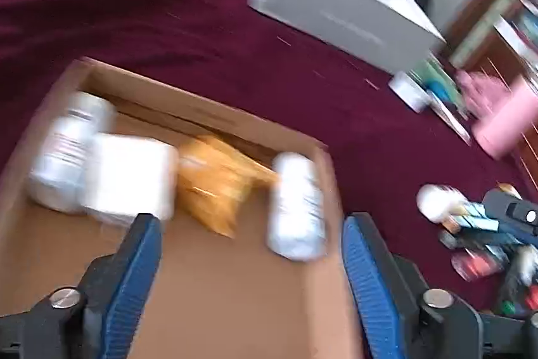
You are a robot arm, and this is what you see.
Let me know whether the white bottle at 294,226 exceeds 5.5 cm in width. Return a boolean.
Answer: false
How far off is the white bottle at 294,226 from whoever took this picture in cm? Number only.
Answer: 24.8
